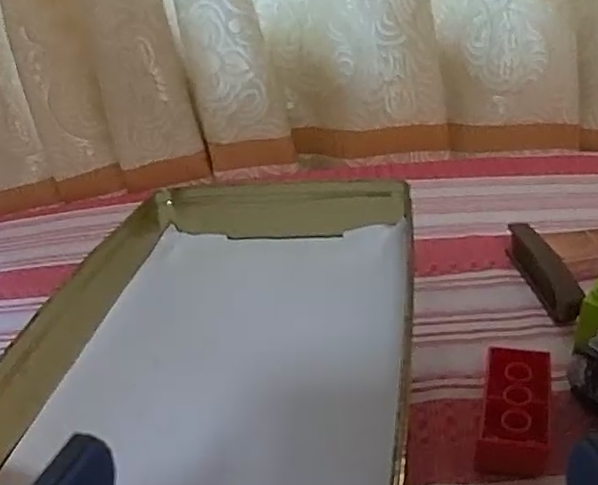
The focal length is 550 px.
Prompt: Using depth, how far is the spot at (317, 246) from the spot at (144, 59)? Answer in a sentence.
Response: The spot at (317, 246) and the spot at (144, 59) are 26.4 cm apart.

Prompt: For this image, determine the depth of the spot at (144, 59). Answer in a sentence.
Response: The range from the camera to the spot at (144, 59) is 49.5 cm.

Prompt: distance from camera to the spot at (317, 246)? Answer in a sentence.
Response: The distance from the camera to the spot at (317, 246) is 39.8 cm.

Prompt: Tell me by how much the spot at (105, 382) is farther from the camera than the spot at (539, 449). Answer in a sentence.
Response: The depth of the spot at (105, 382) exceeds that of the spot at (539, 449) by 9.3 cm.

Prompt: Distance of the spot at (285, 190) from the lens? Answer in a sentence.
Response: From the lens, the spot at (285, 190) is about 40.5 cm away.

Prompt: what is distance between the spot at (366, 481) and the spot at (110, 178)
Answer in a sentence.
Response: The spot at (366, 481) and the spot at (110, 178) sit about 45.2 cm from each other.

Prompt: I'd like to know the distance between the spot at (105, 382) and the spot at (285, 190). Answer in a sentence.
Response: The direct distance between the spot at (105, 382) and the spot at (285, 190) works out to 19.4 cm.

